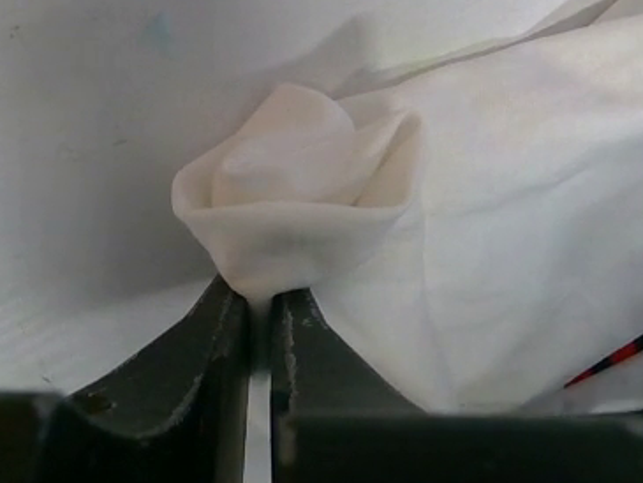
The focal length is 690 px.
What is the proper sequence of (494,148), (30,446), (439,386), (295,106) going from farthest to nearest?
(439,386) > (494,148) > (295,106) > (30,446)

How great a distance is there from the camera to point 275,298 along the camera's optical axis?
0.137m

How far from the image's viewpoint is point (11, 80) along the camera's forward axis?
0.116 m

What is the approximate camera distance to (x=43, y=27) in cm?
11.3

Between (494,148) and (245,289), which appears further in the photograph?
(494,148)

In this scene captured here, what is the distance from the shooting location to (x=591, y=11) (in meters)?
0.156

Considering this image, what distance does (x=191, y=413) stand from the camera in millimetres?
72

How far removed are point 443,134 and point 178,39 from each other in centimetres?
6.4

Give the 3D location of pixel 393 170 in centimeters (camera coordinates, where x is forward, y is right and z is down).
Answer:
(15.4, 1.6, -1.6)

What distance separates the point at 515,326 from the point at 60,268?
128 mm

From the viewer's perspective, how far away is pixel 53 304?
0.469 ft

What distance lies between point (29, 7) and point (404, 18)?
0.072 meters

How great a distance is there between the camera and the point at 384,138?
5.87 inches

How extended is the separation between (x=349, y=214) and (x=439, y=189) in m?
0.028

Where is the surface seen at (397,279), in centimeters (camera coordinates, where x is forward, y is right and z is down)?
(17.6, 1.9, 0.9)

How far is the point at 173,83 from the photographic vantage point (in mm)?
127

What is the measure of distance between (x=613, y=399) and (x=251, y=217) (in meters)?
0.162

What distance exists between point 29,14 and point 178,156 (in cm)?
3.8

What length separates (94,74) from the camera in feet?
0.397

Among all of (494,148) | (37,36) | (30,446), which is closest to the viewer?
(30,446)

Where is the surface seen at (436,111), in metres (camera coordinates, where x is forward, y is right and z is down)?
(0.152, 0.025, -0.029)

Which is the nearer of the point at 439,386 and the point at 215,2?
the point at 215,2

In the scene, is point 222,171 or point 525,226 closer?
point 222,171
